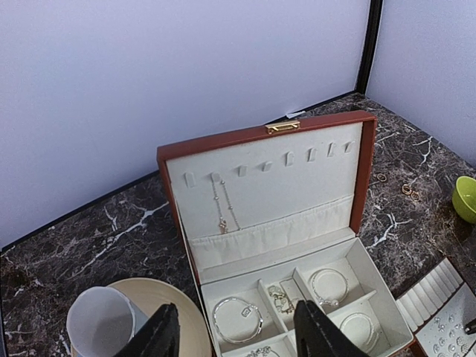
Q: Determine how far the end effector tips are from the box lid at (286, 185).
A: 19.8 cm
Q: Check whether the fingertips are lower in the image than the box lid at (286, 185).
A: yes
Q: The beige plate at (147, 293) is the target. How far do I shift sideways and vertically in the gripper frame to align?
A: left by 12.3 cm and down by 19.2 cm
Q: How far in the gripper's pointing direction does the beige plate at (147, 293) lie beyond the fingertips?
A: 16.8 cm
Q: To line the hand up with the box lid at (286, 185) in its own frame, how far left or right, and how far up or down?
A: right by 5.7 cm and down by 3.1 cm
